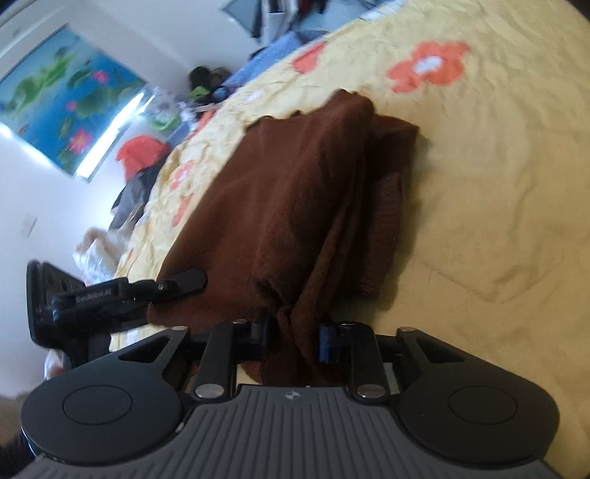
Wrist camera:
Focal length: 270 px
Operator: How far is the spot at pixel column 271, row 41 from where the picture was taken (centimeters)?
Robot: 152.1 cm.
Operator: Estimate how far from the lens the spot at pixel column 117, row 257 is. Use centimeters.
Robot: 72.2 cm.
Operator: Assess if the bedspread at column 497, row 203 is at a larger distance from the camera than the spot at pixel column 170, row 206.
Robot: No.
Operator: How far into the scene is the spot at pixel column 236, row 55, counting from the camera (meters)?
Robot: 2.239 m.
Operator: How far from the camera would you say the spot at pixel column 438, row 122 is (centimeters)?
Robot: 16.7 cm.
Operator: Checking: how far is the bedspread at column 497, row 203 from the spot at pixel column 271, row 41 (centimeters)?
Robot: 201.4 cm.
